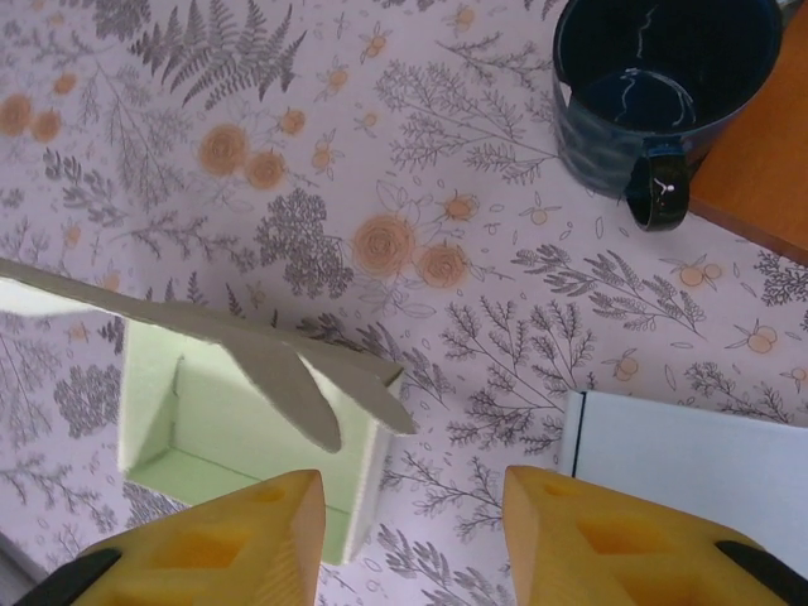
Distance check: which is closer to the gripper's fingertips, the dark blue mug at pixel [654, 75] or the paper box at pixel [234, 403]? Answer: paper box
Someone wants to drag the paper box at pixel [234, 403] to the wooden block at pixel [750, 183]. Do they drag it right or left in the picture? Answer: right
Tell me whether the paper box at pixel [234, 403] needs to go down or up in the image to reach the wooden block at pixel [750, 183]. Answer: up
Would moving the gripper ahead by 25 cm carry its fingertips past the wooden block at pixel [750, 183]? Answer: Yes
